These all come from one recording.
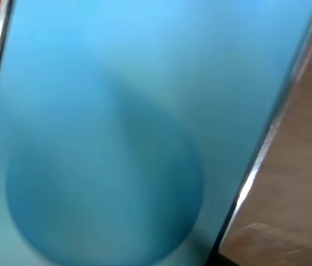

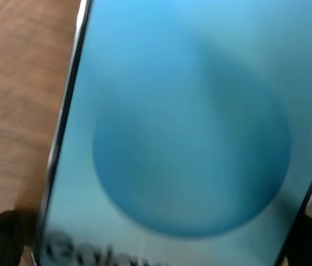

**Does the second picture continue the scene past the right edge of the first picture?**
no

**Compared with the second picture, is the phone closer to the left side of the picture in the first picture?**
yes

